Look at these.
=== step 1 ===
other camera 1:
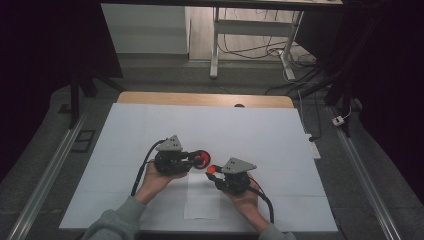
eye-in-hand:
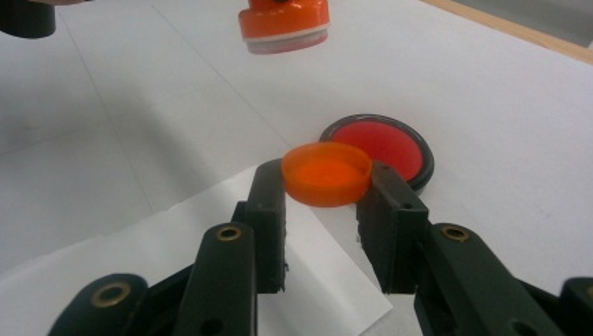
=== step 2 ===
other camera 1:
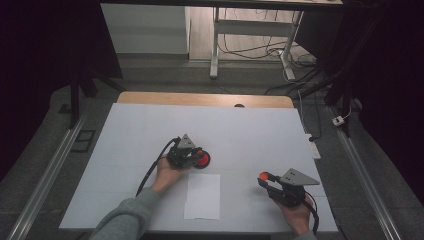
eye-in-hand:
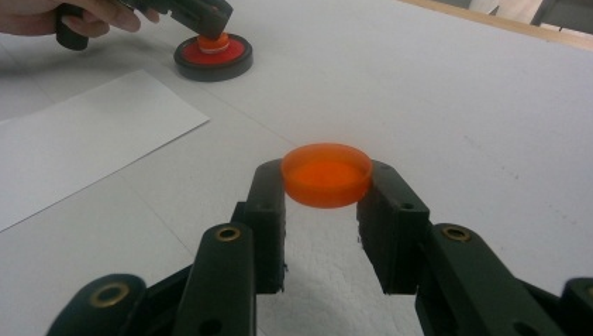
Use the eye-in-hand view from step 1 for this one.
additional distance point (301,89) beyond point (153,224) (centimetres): 9
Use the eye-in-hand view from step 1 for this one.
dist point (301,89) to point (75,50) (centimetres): 22
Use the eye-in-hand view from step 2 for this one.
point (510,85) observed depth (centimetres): 26
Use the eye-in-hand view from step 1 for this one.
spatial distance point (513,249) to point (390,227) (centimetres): 12
